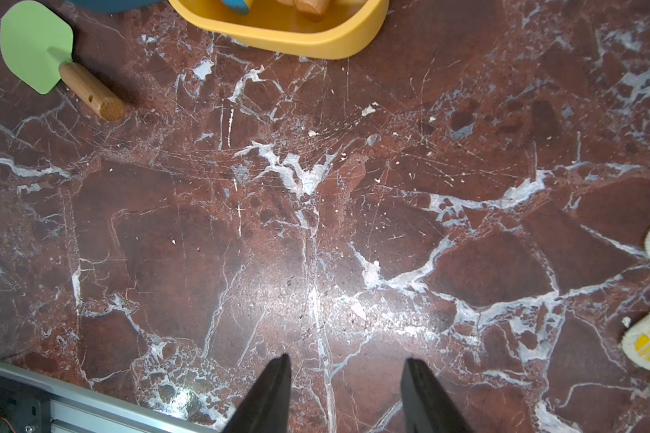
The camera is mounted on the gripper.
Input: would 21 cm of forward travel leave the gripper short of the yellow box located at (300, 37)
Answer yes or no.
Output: No
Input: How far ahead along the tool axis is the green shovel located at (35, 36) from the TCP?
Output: Looking down the gripper's axis, the fingertips are behind the green shovel located at (35, 36) by 277 mm.
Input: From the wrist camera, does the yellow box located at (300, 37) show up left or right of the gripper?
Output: Relative to the end effector, the yellow box located at (300, 37) falls on the left.
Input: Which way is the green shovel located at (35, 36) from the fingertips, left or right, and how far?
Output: Measured sideways from the fingers, the position of the green shovel located at (35, 36) is 323 mm left.
